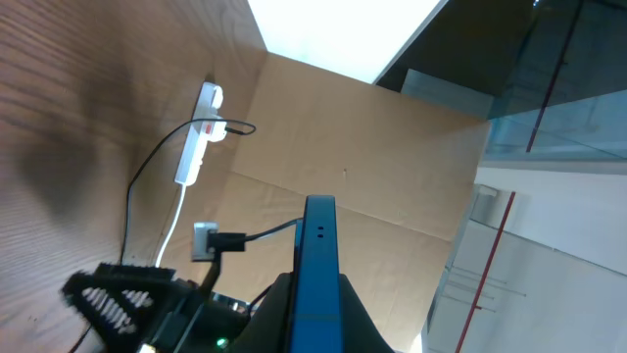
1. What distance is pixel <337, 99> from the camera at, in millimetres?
1031 mm
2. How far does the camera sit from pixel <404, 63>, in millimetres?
1050 mm
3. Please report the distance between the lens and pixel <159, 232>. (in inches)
24.9 in
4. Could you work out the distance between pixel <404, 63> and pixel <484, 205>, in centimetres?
259.7 cm
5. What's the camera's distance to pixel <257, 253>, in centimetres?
103.8 cm
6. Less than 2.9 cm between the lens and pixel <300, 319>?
no
